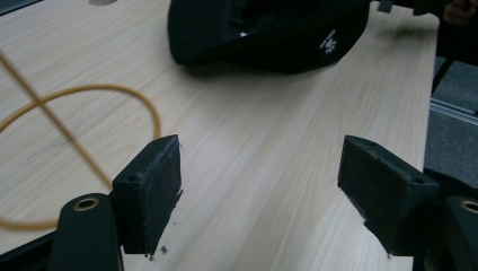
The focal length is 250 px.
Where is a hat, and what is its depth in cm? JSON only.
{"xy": [283, 36], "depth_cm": 25.7}
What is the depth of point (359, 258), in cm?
16.9
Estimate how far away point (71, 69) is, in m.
0.294
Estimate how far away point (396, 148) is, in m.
0.231
